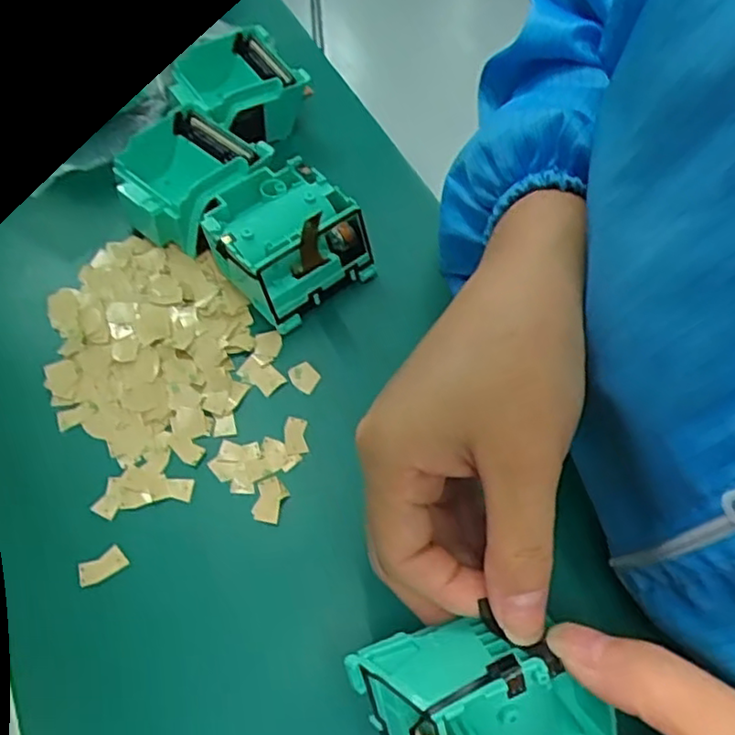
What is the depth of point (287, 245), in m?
0.36
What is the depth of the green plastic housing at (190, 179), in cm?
39.6
